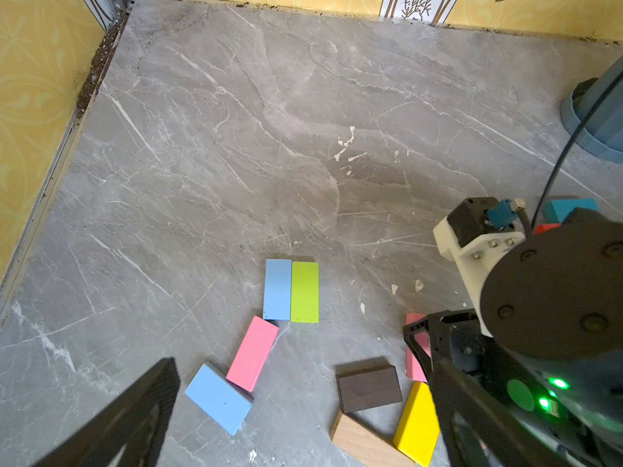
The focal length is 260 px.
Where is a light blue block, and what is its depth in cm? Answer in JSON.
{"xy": [223, 401], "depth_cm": 24.6}
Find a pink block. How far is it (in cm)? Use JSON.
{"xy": [262, 331], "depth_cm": 26.7}
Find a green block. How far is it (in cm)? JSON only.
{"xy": [303, 302], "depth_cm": 27.9}
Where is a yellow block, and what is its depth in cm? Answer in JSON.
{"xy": [418, 430], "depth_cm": 24.5}
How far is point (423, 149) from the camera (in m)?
0.369
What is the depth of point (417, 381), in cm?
26.5
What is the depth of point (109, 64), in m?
0.399
